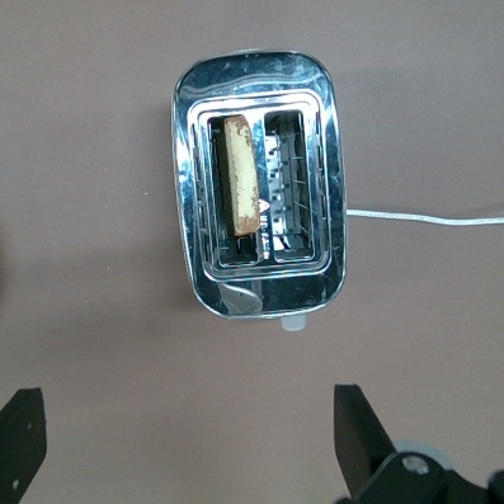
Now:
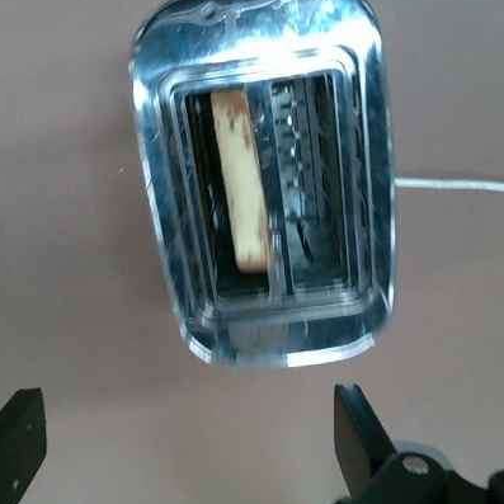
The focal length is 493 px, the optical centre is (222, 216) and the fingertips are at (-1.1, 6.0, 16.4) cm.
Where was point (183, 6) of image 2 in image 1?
[210, 63]
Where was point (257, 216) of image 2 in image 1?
[252, 188]
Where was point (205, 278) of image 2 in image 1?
[212, 247]
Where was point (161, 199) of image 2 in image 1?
[186, 185]
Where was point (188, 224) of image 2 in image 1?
[203, 207]
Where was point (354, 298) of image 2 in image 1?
[318, 266]
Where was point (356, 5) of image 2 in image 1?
[317, 68]
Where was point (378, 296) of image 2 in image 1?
[334, 262]
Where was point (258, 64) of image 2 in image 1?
[256, 101]
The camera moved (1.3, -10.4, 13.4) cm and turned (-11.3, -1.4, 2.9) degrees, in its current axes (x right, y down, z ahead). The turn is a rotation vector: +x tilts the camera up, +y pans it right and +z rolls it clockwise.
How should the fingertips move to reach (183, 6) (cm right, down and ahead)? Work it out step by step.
In image 1: (210, 63)
Lens distortion: small
Corrected for the turn = (210, 63) rotated by (11.3, 1.4, -2.9) degrees = (211, -51)
Disparity in y = -51 - 6 = -57 px
Pixels from centre = -51 - 216 = -267 px
Depth = (focal length * move down - pixels from centre * move ahead) / disparity = (493 * (-10.4) - (-267) * 13.4) / (-57) = (-5127.2 - (-3577.8)) / (-57) = -1549.4 / (-57) = 27.2 cm
Right of the camera = (x - centre x) * depth / focal length = (183 - 222) * 27.2 / 493 = -2.2 cm
Down from the camera = (y - centre y) * depth / focal length = (6 - 216) * 27.2 / 493 = -11.6 cm
Offset = (right, down, depth) - fingertips = (-2.2, -11.6, 27.2) - (-1.1, 6.0, 16.4) = (-1.1, -17.6, 10.8) cm
Between the fingers? no
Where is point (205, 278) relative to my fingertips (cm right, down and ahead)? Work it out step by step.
In image 1: (212, 247)
Lens distortion: small
Corrected for the turn = (212, 247) rotated by (11.3, 1.4, -2.9) degrees = (223, 150)
Disparity in y = 150 - 278 = -128 px
Pixels from centre = 150 - 216 = -66 px
Depth = (focal length * move down - pixels from centre * move ahead) / disparity = (493 * (-10.4) - (-66) * 13.4) / (-128) = (-5127.2 - (-884.4)) / (-128) = -4242.8 / (-128) = 33.1 cm
Right of the camera = (x - centre x) * depth / focal length = (205 - 222) * 33.1 / 493 = -1.1 cm
Down from the camera = (y - centre y) * depth / focal length = (278 - 216) * 33.1 / 493 = 4.2 cm
Offset = (right, down, depth) - fingertips = (-1.1, 4.2, 33.1) - (-1.1, 6.0, 16.4) = (0.0, -1.8, 16.7) cm
Between the fingers? no
